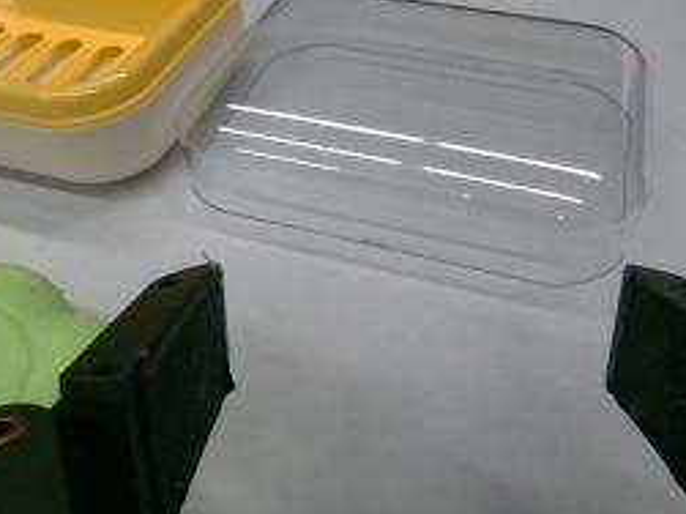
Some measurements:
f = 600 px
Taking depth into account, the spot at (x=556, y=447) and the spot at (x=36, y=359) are 10.4 centimetres apart.
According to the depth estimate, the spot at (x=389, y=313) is 15.0 centimetres from the camera.
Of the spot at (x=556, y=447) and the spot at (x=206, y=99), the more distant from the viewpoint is the spot at (x=206, y=99).
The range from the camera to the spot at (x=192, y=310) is 8.3 centimetres.
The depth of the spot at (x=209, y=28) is 18.8 centimetres.
